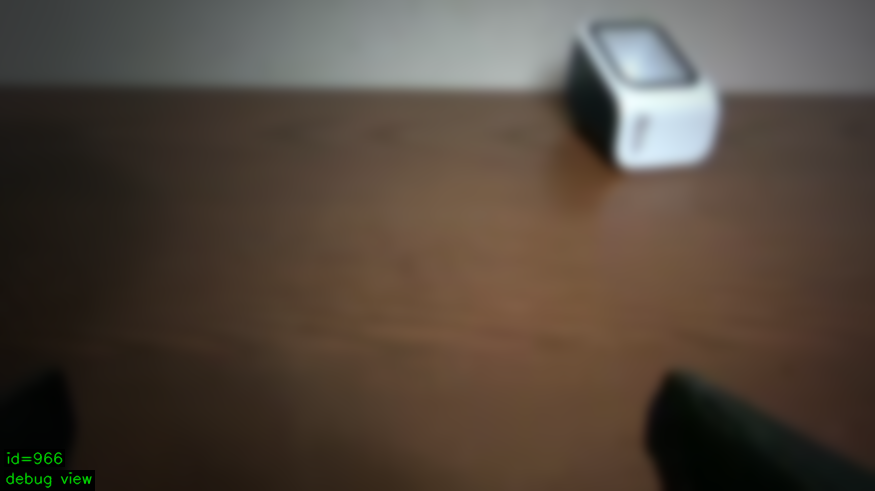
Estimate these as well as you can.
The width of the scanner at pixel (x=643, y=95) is 12 centimeters.
